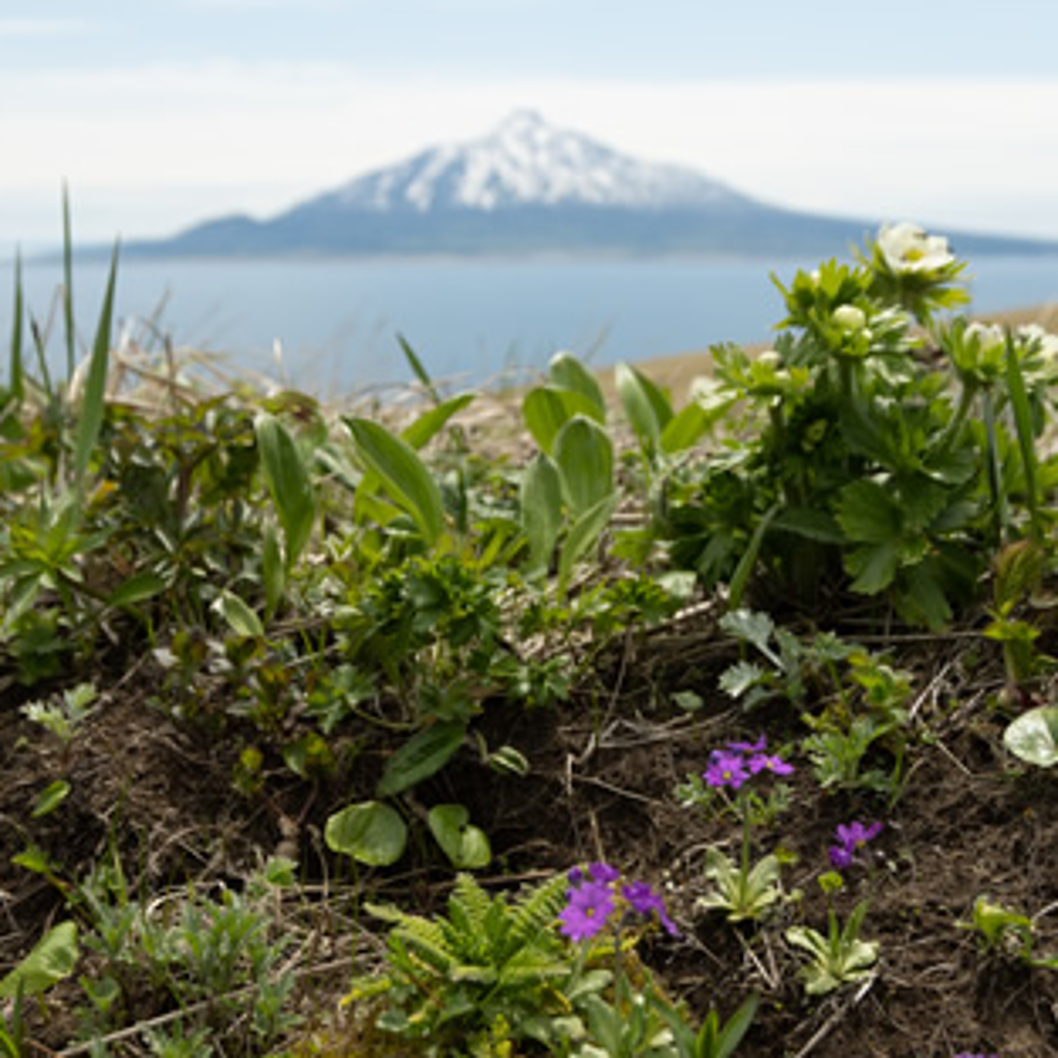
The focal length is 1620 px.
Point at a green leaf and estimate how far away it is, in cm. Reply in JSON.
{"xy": [92, 400], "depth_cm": 63.3}
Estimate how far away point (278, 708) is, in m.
0.594
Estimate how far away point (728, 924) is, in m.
0.519
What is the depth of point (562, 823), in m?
0.580
